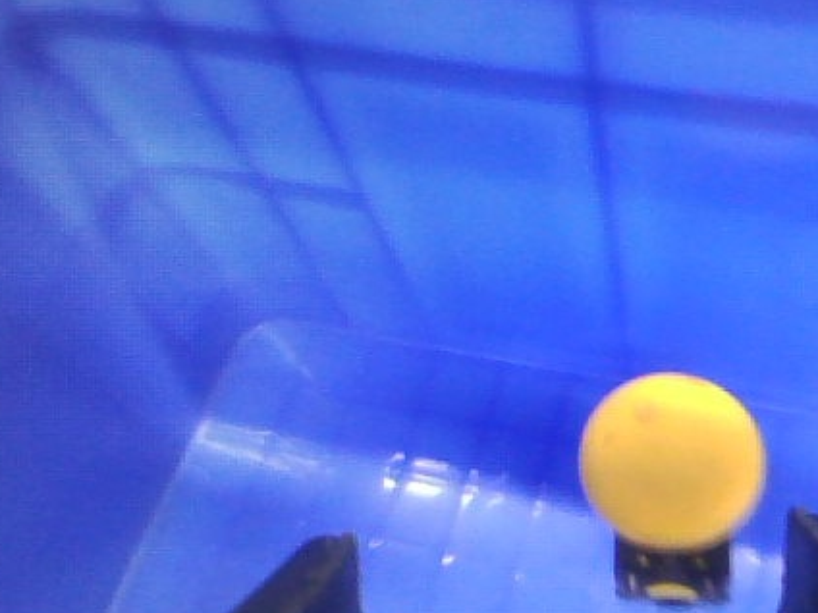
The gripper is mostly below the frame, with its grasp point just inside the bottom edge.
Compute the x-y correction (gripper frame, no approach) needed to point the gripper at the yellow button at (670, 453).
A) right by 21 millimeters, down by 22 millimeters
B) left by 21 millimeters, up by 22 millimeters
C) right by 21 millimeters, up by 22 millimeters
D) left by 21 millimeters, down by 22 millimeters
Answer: A
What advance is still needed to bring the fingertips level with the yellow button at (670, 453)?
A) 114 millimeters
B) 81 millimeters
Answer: B
